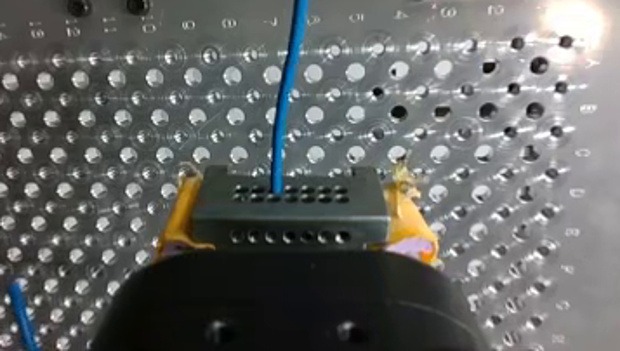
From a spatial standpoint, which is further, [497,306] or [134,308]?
[497,306]

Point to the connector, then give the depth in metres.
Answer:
(287, 202), 0.116 metres

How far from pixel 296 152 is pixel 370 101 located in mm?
45

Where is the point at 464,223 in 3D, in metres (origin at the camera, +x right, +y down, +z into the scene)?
(0.077, 0.024, 0.264)

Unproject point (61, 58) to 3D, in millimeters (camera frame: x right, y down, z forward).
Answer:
(-127, -60, 261)

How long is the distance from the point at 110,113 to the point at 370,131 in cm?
13.5

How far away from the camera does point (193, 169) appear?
10.65 inches

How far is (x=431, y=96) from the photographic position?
246mm

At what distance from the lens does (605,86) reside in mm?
236

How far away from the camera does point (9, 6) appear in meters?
0.255

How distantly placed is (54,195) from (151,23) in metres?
0.114

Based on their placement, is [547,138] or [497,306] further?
[497,306]

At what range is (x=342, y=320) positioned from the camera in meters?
0.074

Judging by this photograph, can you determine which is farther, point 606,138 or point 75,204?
point 75,204

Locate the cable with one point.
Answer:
(290, 58)

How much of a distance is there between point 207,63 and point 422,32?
10.3 cm

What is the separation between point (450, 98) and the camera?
0.245 metres

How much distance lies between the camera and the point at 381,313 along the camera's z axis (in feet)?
0.246

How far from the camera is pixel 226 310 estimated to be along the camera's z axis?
0.074 metres
